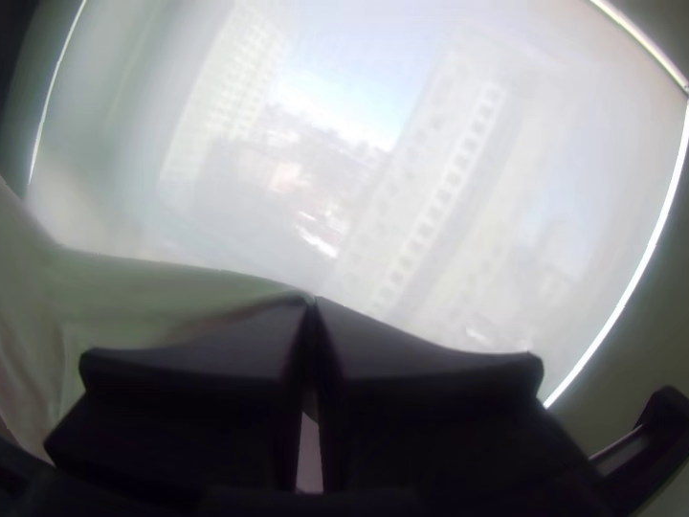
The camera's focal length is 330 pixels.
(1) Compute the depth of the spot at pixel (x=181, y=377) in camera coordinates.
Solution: 36 millimeters
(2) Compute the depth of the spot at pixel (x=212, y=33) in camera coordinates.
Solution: 602 millimeters
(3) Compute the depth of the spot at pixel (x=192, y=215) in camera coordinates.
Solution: 732 millimeters
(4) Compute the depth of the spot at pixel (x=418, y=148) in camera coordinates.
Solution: 603 millimeters
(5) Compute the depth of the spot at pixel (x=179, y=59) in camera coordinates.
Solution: 632 millimeters
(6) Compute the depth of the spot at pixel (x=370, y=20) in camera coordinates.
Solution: 545 millimeters
